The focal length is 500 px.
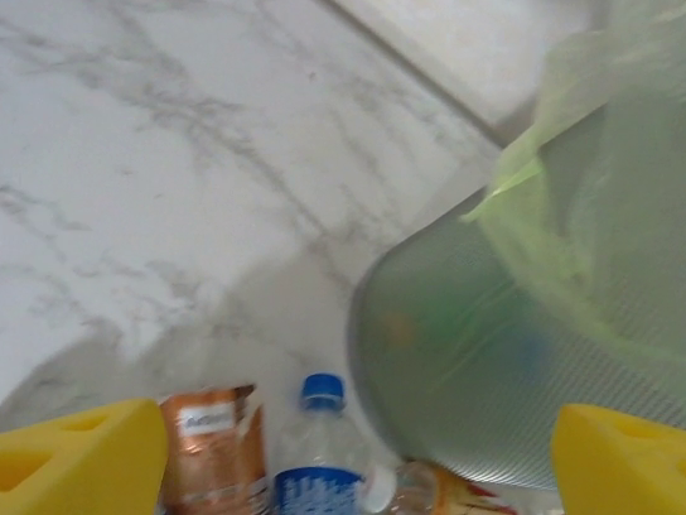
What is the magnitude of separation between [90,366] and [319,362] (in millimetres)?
157

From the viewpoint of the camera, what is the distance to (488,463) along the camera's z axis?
313mm

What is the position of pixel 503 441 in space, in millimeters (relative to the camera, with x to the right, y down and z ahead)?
(94, 107, 283)

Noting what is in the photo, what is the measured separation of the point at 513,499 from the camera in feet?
1.220

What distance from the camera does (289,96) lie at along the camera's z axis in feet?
1.469

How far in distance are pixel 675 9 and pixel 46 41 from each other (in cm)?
37.1

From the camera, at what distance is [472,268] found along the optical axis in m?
0.283

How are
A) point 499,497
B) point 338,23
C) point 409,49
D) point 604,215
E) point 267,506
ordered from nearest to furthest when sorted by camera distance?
point 604,215 → point 267,506 → point 499,497 → point 338,23 → point 409,49

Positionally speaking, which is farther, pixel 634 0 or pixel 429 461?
pixel 429 461

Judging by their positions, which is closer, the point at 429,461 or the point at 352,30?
the point at 429,461

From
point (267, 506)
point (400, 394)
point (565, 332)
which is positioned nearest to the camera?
point (565, 332)

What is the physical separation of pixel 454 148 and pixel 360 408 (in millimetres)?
315

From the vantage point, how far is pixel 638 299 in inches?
7.30

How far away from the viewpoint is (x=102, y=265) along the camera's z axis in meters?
0.317

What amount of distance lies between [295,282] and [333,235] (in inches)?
2.34

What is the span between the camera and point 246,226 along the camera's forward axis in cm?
38.1

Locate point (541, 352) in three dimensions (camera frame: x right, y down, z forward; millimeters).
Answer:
(97, 47, 237)

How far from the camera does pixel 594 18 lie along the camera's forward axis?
18.99 inches

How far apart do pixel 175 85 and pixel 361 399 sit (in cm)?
28.4

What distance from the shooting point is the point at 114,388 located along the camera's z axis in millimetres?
297

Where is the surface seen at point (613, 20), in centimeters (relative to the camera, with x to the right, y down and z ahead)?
(11.4, -9.9, 20.6)

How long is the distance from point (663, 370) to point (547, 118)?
15.1 centimetres

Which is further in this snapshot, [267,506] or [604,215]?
[267,506]
